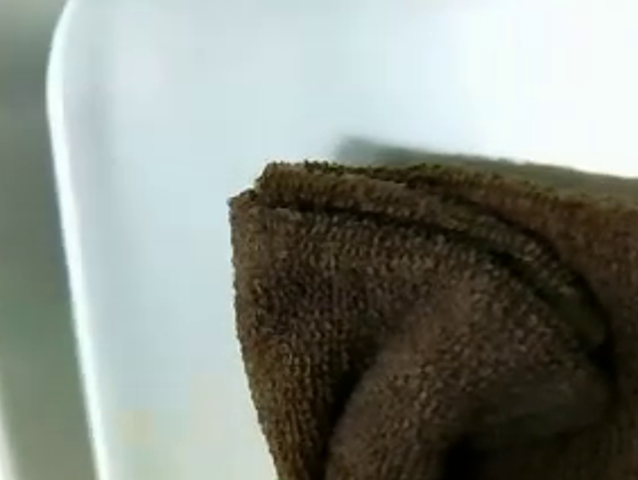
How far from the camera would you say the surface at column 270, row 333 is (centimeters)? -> Roughly 12 cm from the viewpoint.
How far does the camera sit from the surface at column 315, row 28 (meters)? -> The depth is 0.14 m.
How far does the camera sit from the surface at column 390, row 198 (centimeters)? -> Somewhere near 12 cm.
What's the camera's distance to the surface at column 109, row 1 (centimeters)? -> Maybe 17 cm.
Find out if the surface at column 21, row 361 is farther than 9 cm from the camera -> Yes.
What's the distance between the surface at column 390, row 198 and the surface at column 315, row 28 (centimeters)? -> Around 4 cm, point to point.
